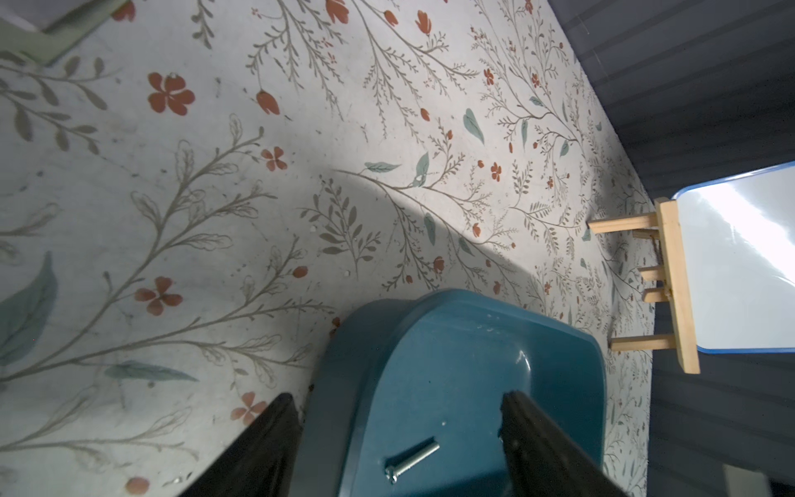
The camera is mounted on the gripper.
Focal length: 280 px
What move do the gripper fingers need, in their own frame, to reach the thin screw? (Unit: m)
left by 0.000 m / down by 0.099 m / forward by 0.031 m
